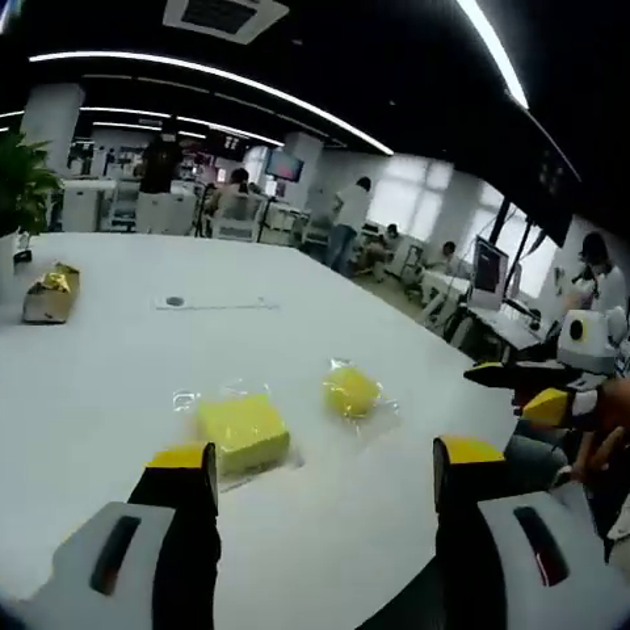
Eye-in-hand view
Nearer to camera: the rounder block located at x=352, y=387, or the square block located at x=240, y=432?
The square block
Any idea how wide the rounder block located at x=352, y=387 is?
8.3 cm
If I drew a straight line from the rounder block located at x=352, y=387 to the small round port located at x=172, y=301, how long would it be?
40.1 cm
